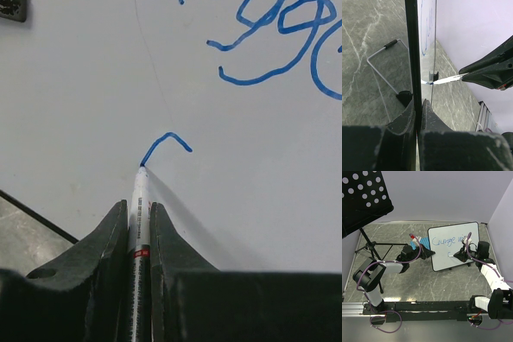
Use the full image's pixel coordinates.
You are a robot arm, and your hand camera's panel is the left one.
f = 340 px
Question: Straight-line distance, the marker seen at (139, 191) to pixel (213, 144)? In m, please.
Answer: It's about 0.051 meters.

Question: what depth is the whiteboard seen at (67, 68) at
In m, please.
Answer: About 0.191 meters from the camera.

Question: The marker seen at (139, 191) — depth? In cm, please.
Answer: 16.5 centimeters from the camera.

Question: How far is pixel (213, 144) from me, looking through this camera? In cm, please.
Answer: It's 18.8 centimeters away.

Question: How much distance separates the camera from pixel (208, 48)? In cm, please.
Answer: 16.8 centimeters, roughly.

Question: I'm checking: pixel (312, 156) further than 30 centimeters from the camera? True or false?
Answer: False.

